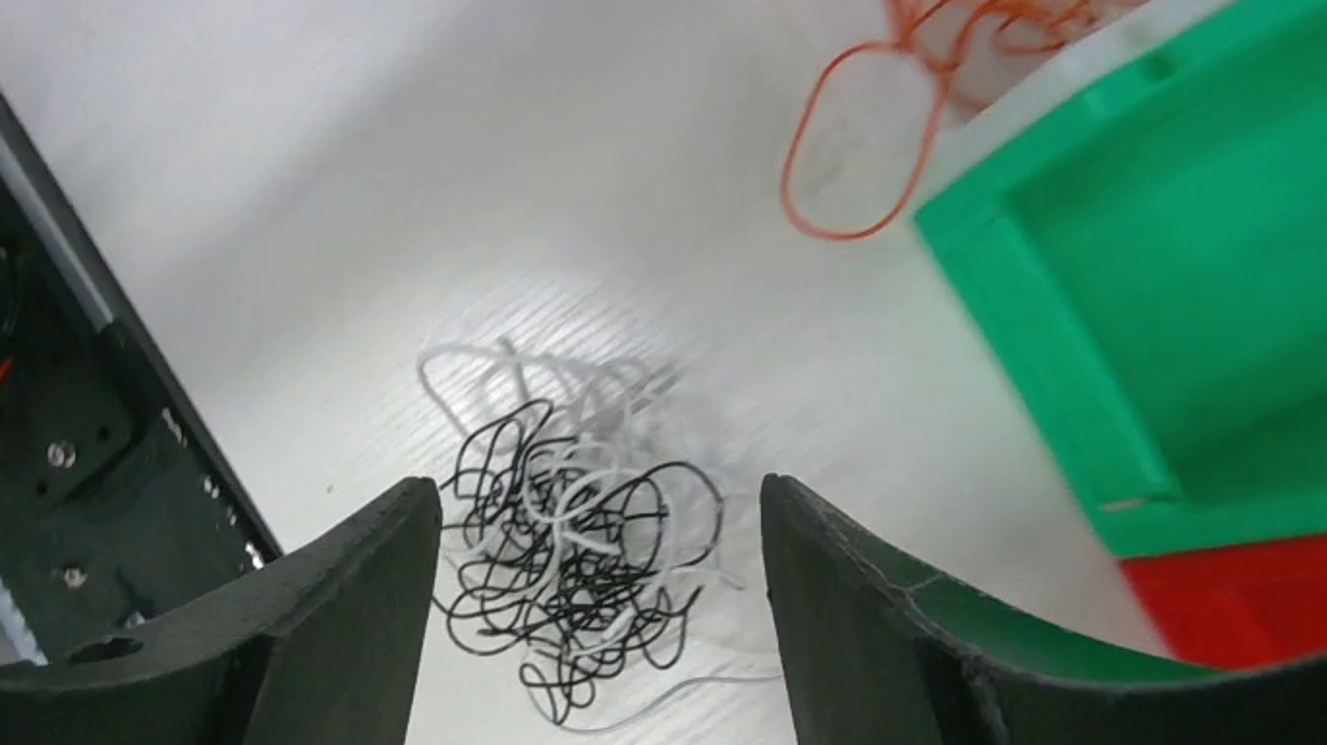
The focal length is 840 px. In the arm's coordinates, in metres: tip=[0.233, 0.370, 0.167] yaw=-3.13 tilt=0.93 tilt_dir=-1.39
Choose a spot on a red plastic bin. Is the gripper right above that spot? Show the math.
Red plastic bin: at (1254, 605)
Going straight down, the gripper lands at: (694, 455)
Offset right in the image ≈ 0.157 m
Offset up in the image ≈ -0.037 m
Image right, in the arm's axes = (cos(yaw), sin(yaw)) = (cos(-3.13), sin(-3.13)) = (-1.000, -0.012)
Image up, in the arm's axes = (-sin(yaw), cos(yaw)) = (0.012, -1.000)
Move = offset right × image right + offset up × image up = 0.157 × (-1.000, -0.012) + (-0.037) × (0.012, -1.000) = (-0.157, 0.035) m
Target = tip + move = (0.233, 0.370) + (-0.157, 0.035) = (0.076, 0.405) m
Distance to move = √((-0.157)² + 0.035²) = 0.161 m
Lined up (within 0.02 m)? 0.161 ≥ 0.02, so no
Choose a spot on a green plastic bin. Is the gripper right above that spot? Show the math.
Green plastic bin: at (1179, 240)
Going straight down, the gripper lands at: (694, 455)
Offset right in the image ≈ 0.156 m
Offset up in the image ≈ 0.070 m
Image right, in the arm's axes = (cos(yaw), sin(yaw)) = (cos(-3.13), sin(-3.13)) = (-1.000, -0.012)
Image up, in the arm's axes = (-sin(yaw), cos(yaw)) = (0.012, -1.000)
Move = offset right × image right + offset up × image up = 0.156 × (-1.000, -0.012) + 0.070 × (0.012, -1.000) = (-0.155, -0.072) m
Target = tip + move = (0.233, 0.370) + (-0.155, -0.072) = (0.078, 0.298) m
Distance to move = √((-0.155)² + (-0.072)²) = 0.171 m
Lined up (within 0.02 m)? 0.171 ≥ 0.02, so no
